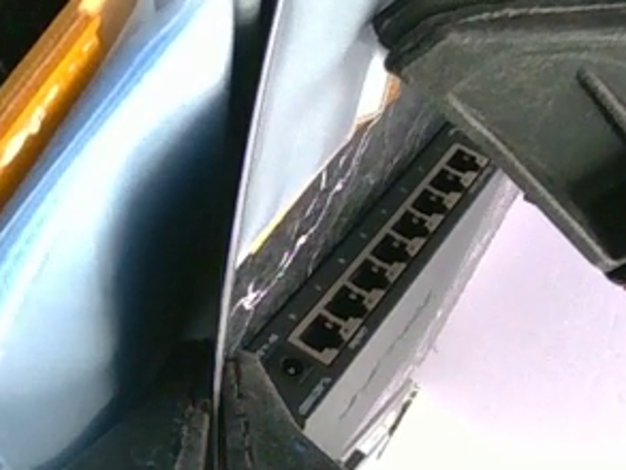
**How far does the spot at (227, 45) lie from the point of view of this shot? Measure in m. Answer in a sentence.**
From where the picture was taken, the spot at (227, 45) is about 0.119 m away.

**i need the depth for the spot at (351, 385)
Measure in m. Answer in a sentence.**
The distance from the camera to the spot at (351, 385) is 0.270 m.

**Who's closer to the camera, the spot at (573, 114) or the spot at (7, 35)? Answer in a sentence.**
For the spot at (573, 114) versus the spot at (7, 35), closer to the camera is the spot at (7, 35).

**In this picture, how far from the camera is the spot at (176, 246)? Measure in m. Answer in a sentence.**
The camera depth at the spot at (176, 246) is 0.124 m.

